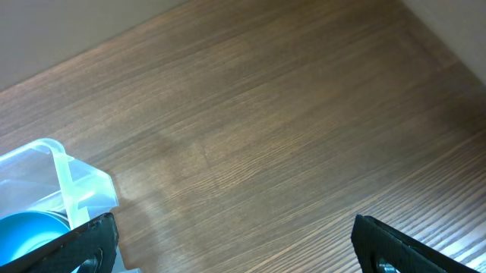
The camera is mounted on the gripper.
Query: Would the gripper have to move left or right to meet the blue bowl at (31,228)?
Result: Left, no doubt.
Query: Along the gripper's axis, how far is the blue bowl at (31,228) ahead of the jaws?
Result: 7.4 in or so.
